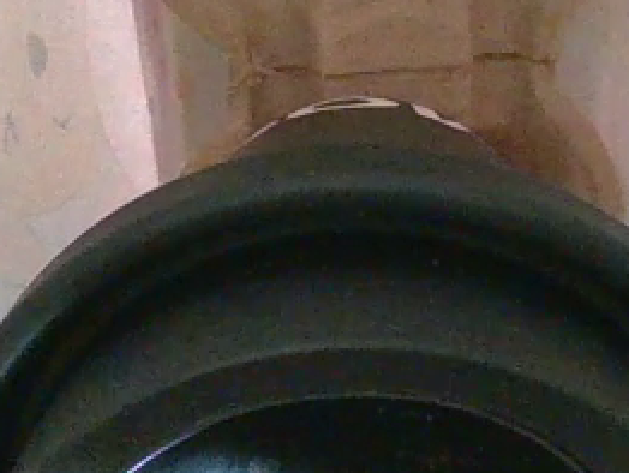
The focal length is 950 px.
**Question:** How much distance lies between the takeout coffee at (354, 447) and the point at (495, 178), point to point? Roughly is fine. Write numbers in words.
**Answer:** Three centimetres.

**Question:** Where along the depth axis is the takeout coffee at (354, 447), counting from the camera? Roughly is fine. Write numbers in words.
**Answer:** Seven centimetres.

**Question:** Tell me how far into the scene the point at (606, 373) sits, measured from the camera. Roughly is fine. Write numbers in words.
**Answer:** Seven centimetres.

